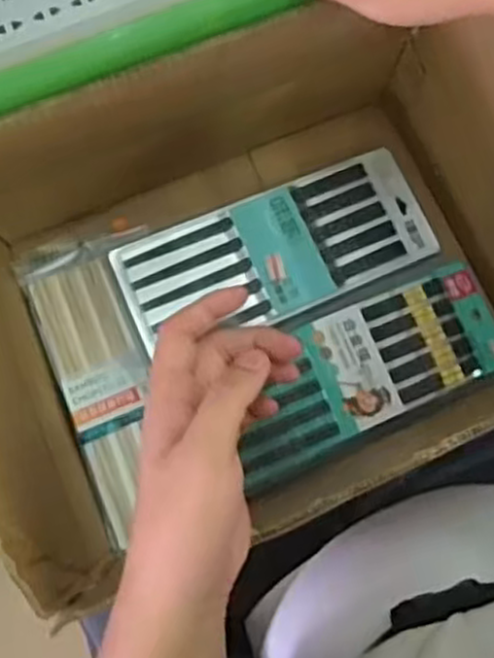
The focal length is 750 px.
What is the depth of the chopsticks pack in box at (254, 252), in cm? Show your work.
Endpoints: (128, 310), (418, 201)
Actual size ≈ 28.5 cm
Apparent size = √((418 − 128)² + (310 − 201)²) = 310 px
Distance = focal length × actual size ÷ apparent size = 750 × 28.5 ÷ 310 = 69.0 cm
